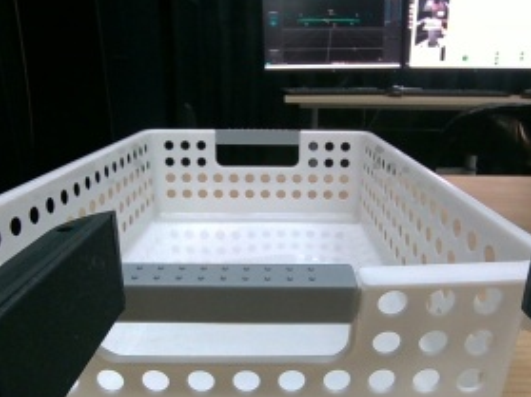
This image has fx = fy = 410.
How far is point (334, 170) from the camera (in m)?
0.39
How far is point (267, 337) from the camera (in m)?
0.23
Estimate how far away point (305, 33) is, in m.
1.79
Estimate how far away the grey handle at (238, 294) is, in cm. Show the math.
True span ≈ 1.6 cm
Opposite edges: (238, 264), (238, 321)
Span in pixels = 321 − 264 = 57 px
Distance = focal length × true span / span in pixels = 410 × 1.6 / 57 = 11.5 cm
